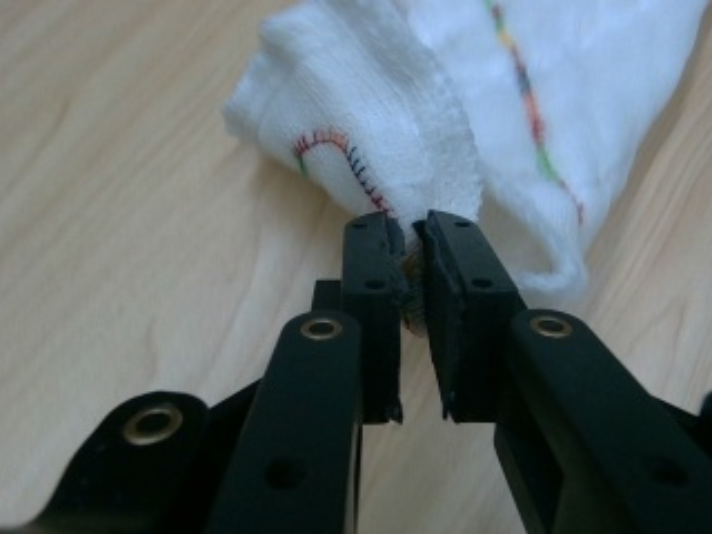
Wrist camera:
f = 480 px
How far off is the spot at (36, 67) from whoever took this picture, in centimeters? It's 20.7 cm away.
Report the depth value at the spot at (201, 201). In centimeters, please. About 17.4 cm.
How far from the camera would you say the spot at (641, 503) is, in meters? 0.046 m, roughly.
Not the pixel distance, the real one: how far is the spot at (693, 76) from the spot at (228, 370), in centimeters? My estimate is 19.9 cm.
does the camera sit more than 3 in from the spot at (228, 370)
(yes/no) yes
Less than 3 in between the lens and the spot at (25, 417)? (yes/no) no
